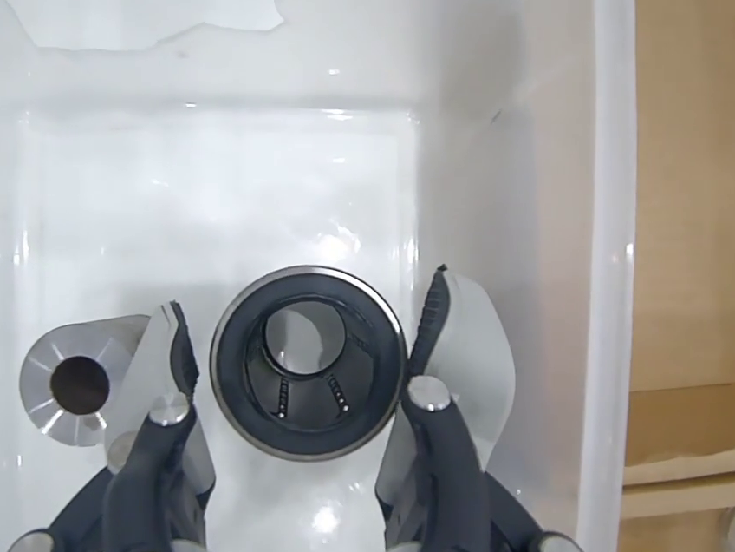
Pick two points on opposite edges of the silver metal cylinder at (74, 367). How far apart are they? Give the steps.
Physical size ≈ 3.8 cm
Edge pixels: (48, 435), (93, 322)
Size in pixels = √((93 − 48)² + (435 − 322)²) = 122 px
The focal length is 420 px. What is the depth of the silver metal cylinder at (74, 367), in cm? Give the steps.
Depth = focal length × physical size ÷ size in pixels = 420 × 3.8 ÷ 122 = 13.1 cm
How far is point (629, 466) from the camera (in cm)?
11.5
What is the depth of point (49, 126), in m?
0.171
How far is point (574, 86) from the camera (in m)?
0.088
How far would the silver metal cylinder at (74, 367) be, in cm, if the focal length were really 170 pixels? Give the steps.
Depth = focal length × physical size ÷ size in pixels = 170 × 3.8 ÷ 122 = 5.3 cm
